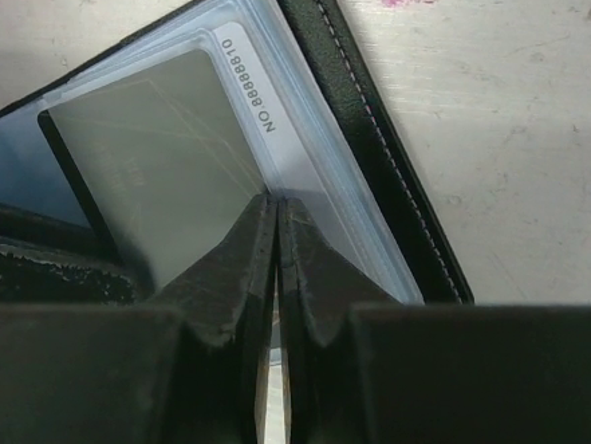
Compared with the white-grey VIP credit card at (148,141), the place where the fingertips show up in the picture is lower.
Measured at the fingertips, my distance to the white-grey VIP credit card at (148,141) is 4.0 cm.
